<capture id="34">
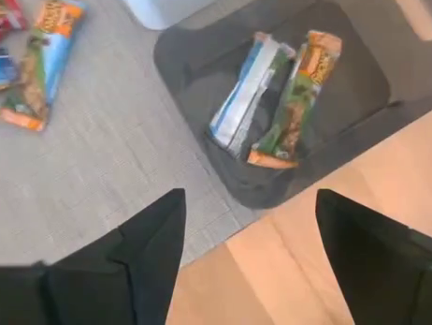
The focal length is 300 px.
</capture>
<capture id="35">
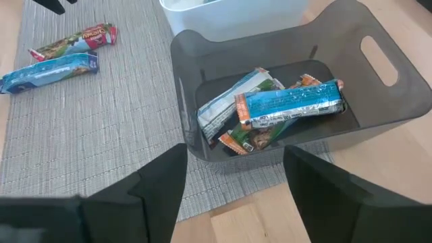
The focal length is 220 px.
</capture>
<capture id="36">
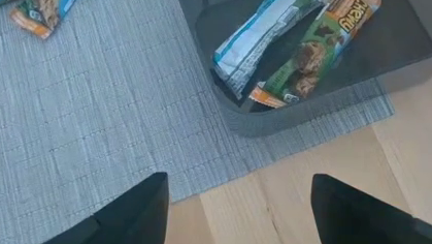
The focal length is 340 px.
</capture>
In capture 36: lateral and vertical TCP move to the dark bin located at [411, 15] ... right 16 centimeters, up 6 centimeters
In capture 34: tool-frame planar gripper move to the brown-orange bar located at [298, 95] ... right 6 centimeters, up 1 centimeter
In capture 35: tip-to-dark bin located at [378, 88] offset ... right 15 centimeters, up 1 centimeter, forward 11 centimeters
